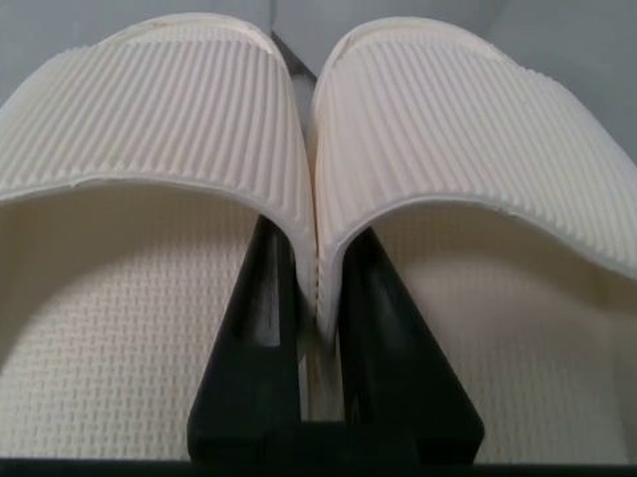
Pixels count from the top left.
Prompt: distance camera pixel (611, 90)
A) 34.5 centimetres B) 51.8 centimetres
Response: A) 34.5 centimetres

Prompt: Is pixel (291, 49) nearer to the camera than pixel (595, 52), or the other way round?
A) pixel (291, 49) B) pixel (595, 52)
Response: B) pixel (595, 52)

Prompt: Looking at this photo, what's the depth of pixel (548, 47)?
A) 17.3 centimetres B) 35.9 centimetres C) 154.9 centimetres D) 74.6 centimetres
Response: B) 35.9 centimetres

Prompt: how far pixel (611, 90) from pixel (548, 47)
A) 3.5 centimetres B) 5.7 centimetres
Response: B) 5.7 centimetres

